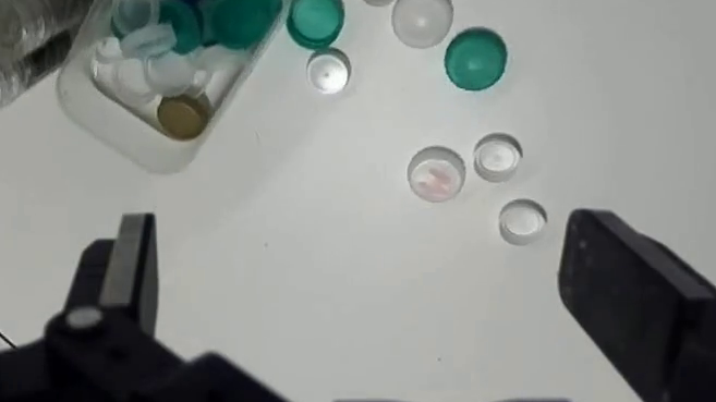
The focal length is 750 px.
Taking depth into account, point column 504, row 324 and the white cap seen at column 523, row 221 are 0.09 m apart.
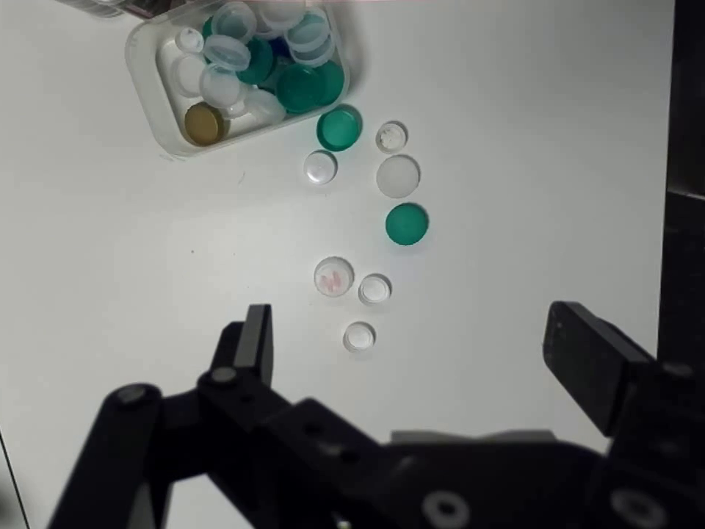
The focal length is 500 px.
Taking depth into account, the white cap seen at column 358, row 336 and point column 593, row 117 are 0.30 m apart.
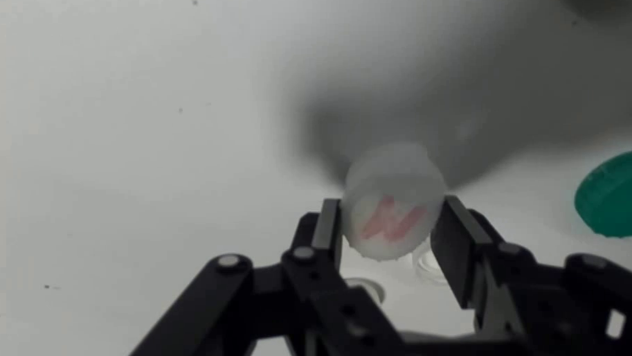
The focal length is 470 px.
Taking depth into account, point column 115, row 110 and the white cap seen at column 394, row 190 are 0.10 m apart.
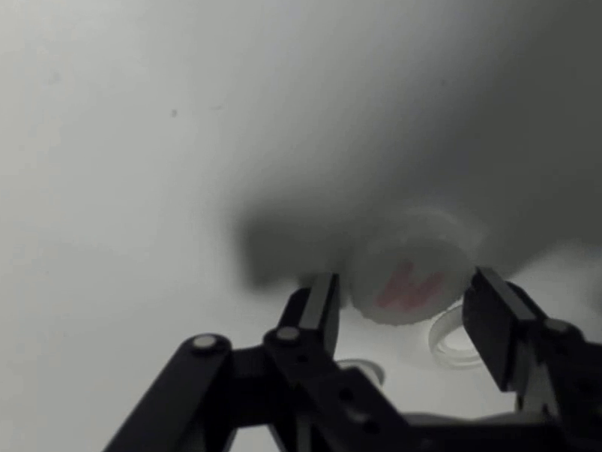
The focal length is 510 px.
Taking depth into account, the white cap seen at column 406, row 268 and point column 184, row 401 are 0.08 m apart.
